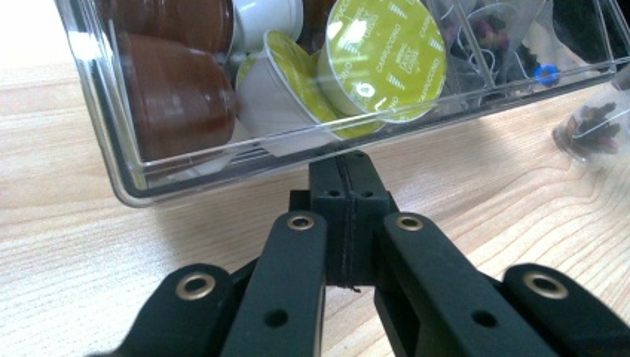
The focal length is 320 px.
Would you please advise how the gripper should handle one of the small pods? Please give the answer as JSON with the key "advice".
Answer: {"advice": "Grip it gently around its sides and lift it straight up, without squeezing hard or piercing the lid."}
How far does the camera sit from the capsule drawer at (223, 159), in mm? Leave out the unit.
Answer: 94
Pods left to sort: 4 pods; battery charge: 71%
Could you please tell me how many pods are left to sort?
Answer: 4 pods
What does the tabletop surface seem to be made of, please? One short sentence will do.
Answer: It seems to be made of light wood or a wood-look laminate.
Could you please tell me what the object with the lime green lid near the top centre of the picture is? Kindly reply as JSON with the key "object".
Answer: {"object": "a beverage capsule"}
